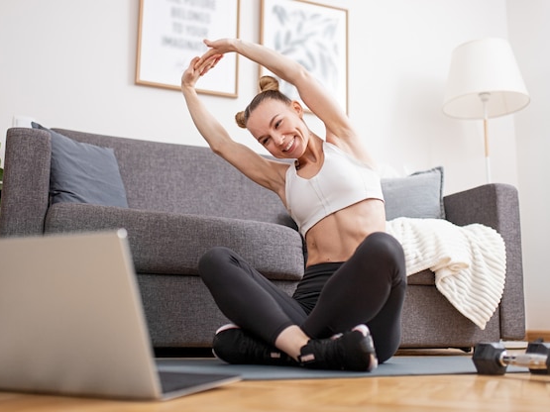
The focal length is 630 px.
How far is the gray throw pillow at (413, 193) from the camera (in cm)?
283.6
